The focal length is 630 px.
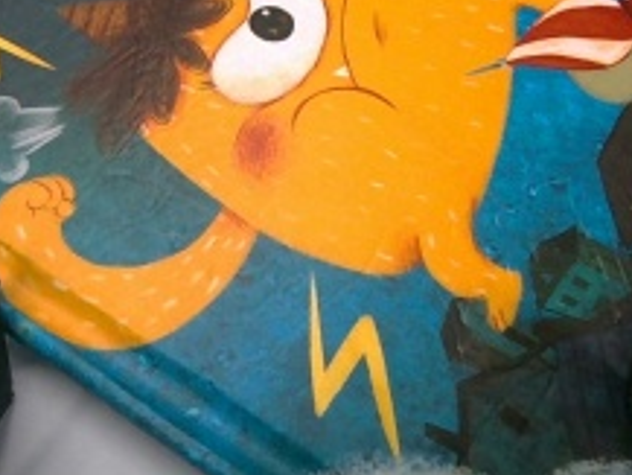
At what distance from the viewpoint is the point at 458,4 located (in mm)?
130

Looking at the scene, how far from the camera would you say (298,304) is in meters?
0.093

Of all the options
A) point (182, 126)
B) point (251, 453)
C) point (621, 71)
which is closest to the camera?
point (251, 453)

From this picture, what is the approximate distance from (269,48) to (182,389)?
2.52 inches

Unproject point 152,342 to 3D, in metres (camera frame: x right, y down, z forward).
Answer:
(-0.024, 0.015, 0.091)

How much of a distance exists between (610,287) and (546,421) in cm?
2.6

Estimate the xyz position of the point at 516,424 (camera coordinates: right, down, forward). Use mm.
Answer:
(30, 28, 94)

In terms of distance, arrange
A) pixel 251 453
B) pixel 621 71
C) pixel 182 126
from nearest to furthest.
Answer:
pixel 251 453 < pixel 182 126 < pixel 621 71

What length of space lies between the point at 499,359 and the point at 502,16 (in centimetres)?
7.1

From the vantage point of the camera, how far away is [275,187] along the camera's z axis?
0.345 feet

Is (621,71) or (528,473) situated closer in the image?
(528,473)

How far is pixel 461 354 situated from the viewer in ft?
0.320

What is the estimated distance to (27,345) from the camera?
9.0 centimetres

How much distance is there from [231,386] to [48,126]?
0.048 metres

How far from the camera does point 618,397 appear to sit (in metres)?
0.092

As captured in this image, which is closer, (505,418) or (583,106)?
(505,418)

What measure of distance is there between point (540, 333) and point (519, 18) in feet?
0.216

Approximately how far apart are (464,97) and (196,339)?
66 millimetres

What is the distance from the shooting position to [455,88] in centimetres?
12.0

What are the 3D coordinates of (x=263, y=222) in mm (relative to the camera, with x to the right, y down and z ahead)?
(-9, -2, 102)

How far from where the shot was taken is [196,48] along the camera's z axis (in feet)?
0.379

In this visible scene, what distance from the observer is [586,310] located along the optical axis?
104mm
